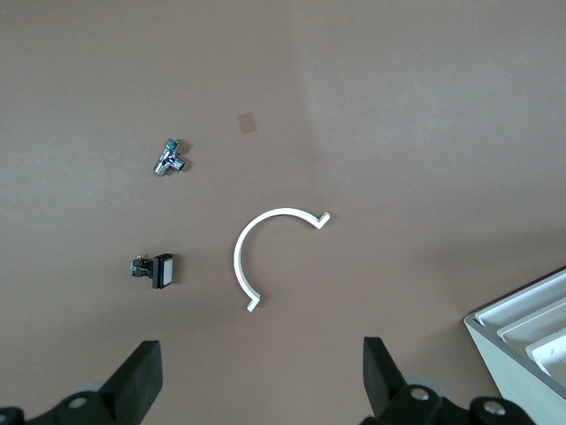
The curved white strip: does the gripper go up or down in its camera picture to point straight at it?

up

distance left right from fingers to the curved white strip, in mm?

3 millimetres to the right

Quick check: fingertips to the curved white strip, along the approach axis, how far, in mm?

380 millimetres

